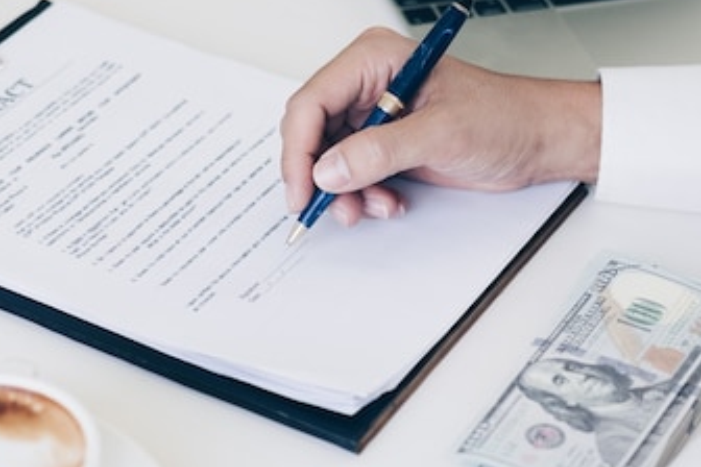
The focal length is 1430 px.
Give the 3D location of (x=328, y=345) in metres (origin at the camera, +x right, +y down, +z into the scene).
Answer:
(-0.01, 0.06, 0.80)

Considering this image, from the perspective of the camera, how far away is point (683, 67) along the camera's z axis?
3.24 feet

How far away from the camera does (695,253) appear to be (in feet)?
3.00

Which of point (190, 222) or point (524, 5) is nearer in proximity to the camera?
point (190, 222)

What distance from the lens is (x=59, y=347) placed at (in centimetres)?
82

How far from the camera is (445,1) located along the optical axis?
1131 millimetres

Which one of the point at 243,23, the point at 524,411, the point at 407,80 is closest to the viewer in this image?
the point at 524,411

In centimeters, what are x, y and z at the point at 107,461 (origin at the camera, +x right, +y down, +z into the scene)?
(-12, 12, 71)

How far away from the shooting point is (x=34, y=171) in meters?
0.93

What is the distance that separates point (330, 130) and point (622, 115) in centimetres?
19

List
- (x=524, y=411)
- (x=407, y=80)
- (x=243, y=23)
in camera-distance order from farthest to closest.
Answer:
(x=243, y=23), (x=407, y=80), (x=524, y=411)

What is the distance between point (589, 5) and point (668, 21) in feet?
0.21

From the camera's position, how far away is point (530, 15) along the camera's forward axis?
3.70 feet

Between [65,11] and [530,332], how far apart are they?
47 centimetres

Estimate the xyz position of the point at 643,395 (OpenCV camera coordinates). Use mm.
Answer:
(159, 88, 779)

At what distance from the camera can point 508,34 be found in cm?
111

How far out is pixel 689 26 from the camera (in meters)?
1.12

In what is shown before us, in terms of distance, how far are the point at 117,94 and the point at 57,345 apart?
0.80 ft

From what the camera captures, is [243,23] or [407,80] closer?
[407,80]

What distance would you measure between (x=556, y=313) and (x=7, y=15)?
20.6 inches

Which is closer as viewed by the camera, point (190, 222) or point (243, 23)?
point (190, 222)

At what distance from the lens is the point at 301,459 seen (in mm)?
757

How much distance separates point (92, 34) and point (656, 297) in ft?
1.55
